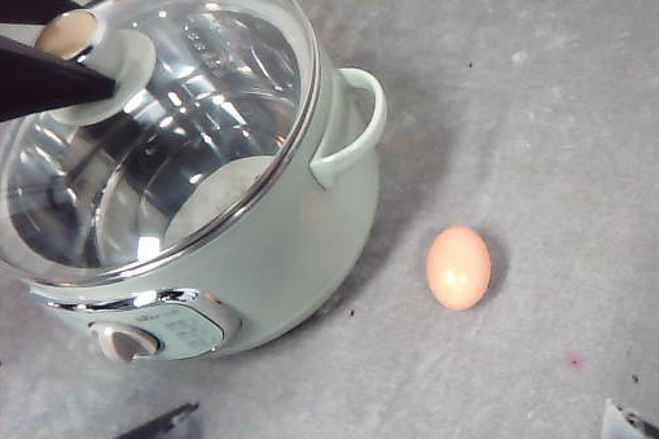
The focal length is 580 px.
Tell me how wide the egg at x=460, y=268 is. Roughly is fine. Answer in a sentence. I'd put it at 4 centimeters.
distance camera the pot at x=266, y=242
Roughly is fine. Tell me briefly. About 32 centimeters.
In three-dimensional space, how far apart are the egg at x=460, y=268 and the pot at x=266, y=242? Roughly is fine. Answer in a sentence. The distance is about 12 centimeters.
